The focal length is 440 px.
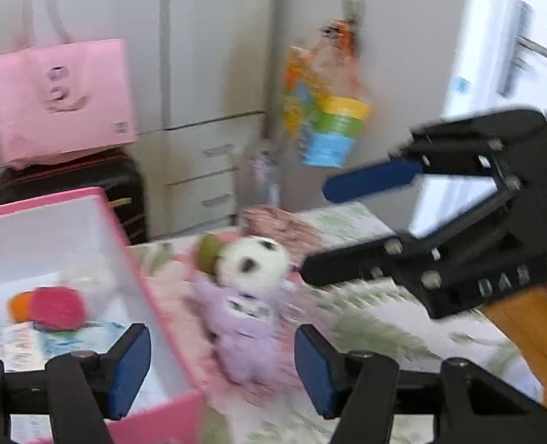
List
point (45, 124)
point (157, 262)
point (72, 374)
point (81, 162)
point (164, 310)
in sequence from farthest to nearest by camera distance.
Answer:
1. point (81, 162)
2. point (45, 124)
3. point (157, 262)
4. point (164, 310)
5. point (72, 374)

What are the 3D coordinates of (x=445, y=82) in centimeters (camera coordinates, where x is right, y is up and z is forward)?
(35.2, 27.9, 81.0)

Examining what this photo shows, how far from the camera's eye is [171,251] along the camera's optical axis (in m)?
0.557

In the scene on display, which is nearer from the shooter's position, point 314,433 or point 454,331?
point 314,433

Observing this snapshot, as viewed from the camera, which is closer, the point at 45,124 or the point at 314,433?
the point at 314,433

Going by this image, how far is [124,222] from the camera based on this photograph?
1.006 meters

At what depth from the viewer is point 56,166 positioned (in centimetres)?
94.5

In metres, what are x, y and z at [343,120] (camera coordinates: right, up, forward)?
(0.164, 0.233, 0.989)

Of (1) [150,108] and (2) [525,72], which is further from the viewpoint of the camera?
(1) [150,108]

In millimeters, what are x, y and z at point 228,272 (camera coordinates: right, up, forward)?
(-48, -54, 470)

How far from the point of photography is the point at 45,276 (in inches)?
18.51

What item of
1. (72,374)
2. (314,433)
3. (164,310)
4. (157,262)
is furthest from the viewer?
(157,262)

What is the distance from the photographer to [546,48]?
2.608ft

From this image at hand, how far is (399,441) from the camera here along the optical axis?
0.368 metres

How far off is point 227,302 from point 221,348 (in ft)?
0.156

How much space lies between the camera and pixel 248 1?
1154mm

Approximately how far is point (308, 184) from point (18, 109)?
2.705 feet

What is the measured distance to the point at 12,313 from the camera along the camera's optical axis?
15.55 inches

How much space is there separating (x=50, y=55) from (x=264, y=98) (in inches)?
27.95

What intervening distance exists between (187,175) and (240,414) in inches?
41.78

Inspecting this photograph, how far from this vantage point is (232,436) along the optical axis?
0.356 m

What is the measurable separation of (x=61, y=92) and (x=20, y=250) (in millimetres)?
572

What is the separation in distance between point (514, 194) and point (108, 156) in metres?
0.986
